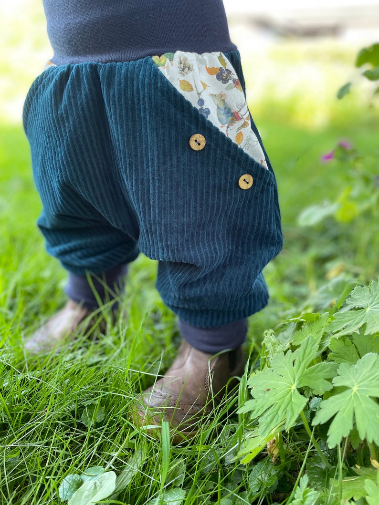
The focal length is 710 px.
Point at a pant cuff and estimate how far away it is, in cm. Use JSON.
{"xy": [215, 335], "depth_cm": 70.4}
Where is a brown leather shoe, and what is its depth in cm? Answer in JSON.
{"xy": [189, 390], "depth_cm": 68.6}
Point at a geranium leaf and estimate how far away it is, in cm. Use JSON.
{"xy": [287, 385], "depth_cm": 56.0}
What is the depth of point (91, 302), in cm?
81.0
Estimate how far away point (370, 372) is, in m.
0.54
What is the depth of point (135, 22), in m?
0.60
